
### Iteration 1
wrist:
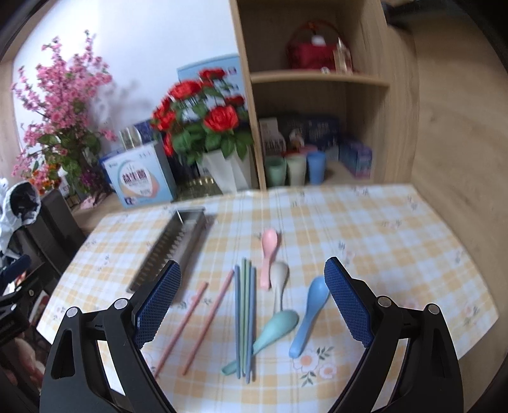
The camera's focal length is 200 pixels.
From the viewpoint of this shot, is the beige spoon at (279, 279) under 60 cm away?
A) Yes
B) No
A)

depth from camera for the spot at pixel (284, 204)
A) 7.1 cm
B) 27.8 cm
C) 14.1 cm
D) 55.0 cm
D)

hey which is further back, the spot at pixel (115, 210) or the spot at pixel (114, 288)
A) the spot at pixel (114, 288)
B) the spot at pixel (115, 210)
B)

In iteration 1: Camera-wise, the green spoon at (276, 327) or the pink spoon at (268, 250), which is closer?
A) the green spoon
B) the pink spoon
A)

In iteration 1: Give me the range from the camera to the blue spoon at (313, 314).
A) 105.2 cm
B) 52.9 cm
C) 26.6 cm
C)


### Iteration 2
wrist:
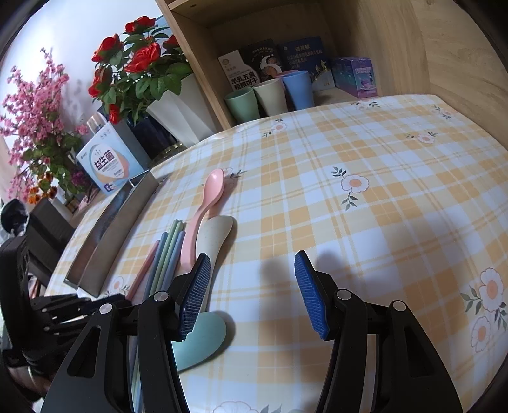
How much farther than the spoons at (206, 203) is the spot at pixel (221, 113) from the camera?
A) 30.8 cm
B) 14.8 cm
B)

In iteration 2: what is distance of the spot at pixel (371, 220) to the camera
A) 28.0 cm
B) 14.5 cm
B)

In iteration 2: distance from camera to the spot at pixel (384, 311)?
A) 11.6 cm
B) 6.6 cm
B)

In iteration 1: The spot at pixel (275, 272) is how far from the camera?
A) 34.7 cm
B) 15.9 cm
A)

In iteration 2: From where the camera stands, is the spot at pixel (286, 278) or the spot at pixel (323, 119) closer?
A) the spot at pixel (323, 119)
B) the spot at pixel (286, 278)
B)

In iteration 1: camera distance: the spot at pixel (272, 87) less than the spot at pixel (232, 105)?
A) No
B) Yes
A)

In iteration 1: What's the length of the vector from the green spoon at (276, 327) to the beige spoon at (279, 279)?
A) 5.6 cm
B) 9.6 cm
B)

